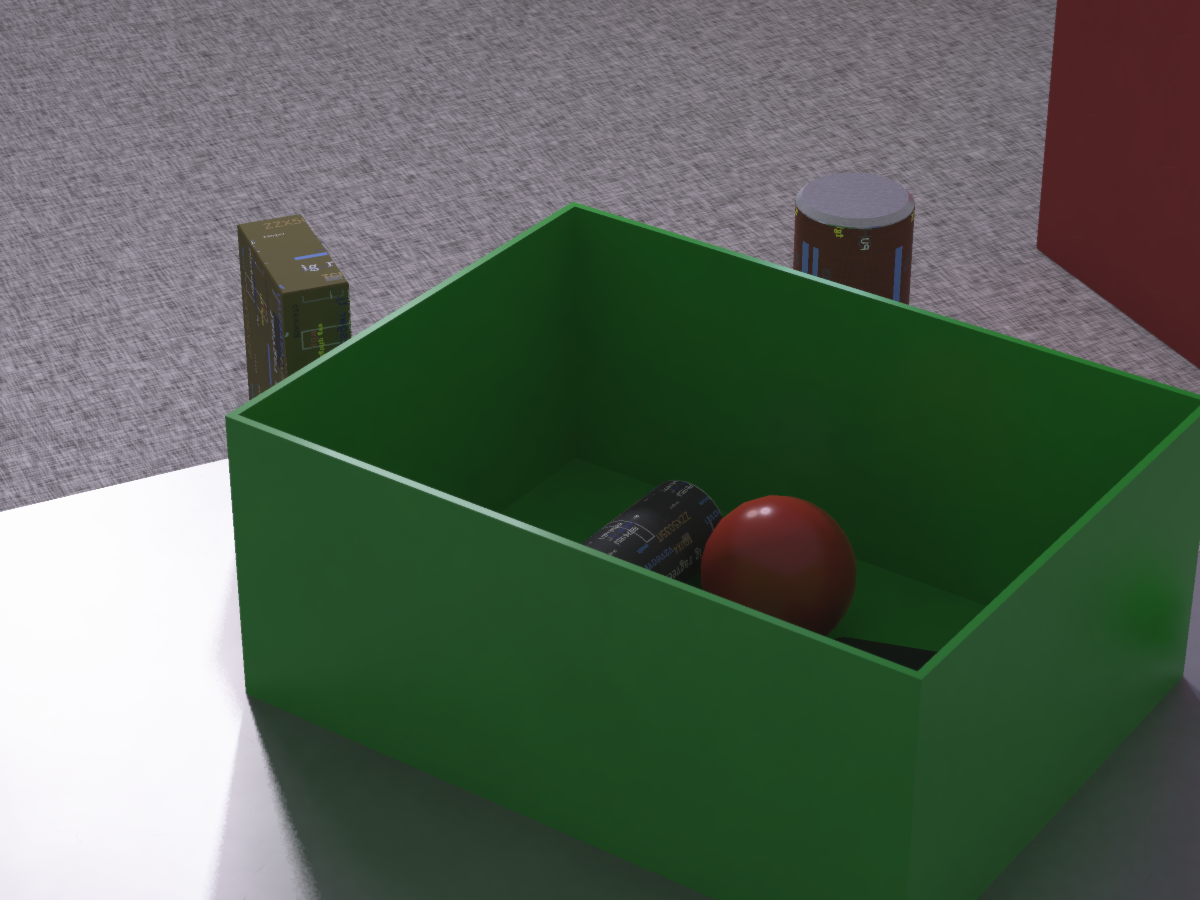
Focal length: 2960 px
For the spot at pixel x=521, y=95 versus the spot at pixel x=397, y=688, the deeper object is the spot at pixel x=521, y=95.
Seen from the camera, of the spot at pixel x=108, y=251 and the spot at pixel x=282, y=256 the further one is the spot at pixel x=108, y=251.
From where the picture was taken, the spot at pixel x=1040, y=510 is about 159 centimeters away.
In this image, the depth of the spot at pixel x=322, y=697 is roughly 153 centimeters.
